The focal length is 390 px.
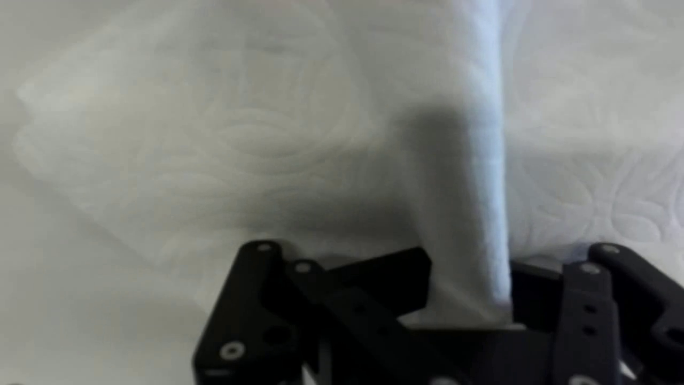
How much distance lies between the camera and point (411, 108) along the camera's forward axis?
0.118 m

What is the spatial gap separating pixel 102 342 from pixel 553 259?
17.5 cm

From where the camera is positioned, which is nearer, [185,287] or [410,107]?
[410,107]

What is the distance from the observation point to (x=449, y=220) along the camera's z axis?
12.6 centimetres

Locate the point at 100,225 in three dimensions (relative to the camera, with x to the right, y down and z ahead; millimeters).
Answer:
(-86, 11, 138)

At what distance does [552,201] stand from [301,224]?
0.279 ft

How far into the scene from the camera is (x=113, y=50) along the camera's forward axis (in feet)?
0.386

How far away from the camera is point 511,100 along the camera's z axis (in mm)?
123

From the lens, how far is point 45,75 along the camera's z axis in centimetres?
11.8

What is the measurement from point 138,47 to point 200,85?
0.020m

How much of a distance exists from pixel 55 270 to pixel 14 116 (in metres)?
0.055

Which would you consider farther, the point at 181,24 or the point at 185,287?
the point at 185,287

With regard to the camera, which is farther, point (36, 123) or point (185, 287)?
point (185, 287)

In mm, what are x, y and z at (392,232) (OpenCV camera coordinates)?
(17, 14, 139)

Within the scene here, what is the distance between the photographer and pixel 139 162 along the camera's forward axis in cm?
12.9

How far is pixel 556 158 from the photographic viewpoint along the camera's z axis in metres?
0.127

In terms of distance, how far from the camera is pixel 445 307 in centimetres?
13.2

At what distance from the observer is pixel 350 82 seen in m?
0.122

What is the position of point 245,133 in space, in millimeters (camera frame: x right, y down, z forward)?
(-32, -20, 127)

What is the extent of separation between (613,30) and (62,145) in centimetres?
17.3

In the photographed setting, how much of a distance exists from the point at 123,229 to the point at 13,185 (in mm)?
35
